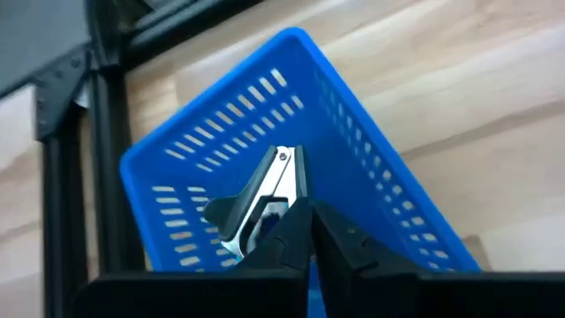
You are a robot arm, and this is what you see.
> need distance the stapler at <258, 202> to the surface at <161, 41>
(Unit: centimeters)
15.7 cm.
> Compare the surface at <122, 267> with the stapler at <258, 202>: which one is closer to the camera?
The stapler at <258, 202>.
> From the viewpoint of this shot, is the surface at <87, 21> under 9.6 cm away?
No.
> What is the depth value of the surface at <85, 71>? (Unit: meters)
0.208 m.
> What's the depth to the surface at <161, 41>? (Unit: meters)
0.208 m.
